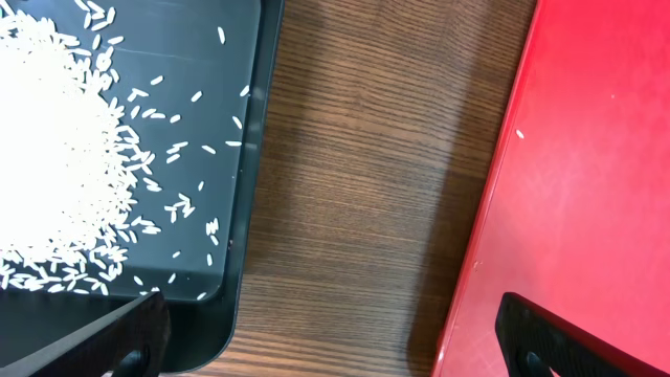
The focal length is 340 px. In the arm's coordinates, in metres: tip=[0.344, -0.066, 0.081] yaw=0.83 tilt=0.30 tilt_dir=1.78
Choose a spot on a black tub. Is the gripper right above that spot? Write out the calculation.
Black tub: pixel (171, 47)
Going straight down, the gripper lands at: (304, 215)
Gap right in the image ≈ -0.059 m
Gap up in the image ≈ 0.083 m
Image right, in the arm's axes = (cos(yaw), sin(yaw)) = (cos(0.83), sin(0.83)) = (0.675, 0.738)
Image up, in the arm's axes = (-sin(yaw), cos(yaw)) = (-0.738, 0.675)
Move = gap right × image right + gap up × image up = -0.059 × (0.675, 0.738) + 0.083 × (-0.738, 0.675) = (-0.101, 0.012) m
Goal = tip + move = (0.344, -0.066) + (-0.101, 0.012) = (0.243, -0.054) m
Length of the move = √((-0.101)² + 0.012²) = 0.102 m
Lined up (within 0.02 m)? 0.102 ≥ 0.02, so no
